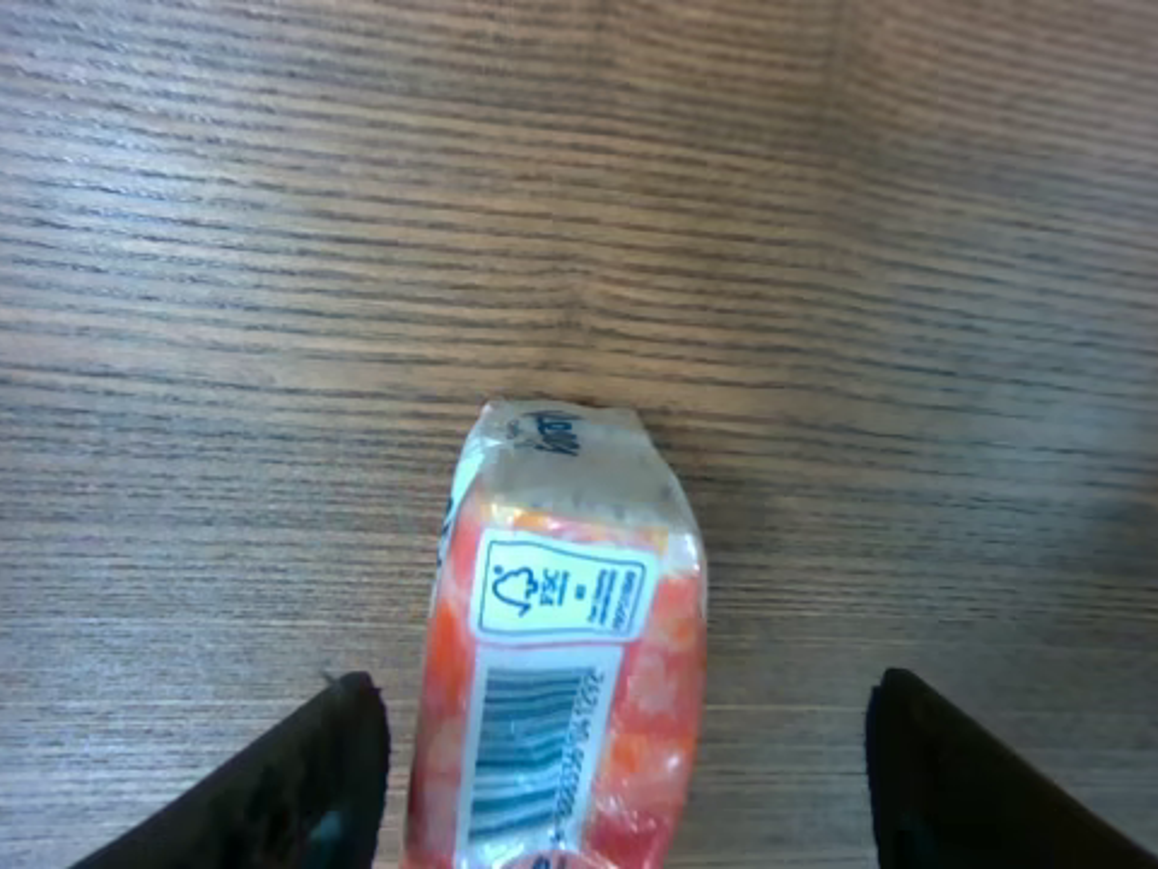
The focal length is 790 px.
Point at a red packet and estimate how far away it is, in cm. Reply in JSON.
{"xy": [563, 691], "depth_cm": 9.0}
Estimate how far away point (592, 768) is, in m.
0.093
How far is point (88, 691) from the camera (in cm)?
12.8
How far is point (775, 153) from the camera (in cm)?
12.3
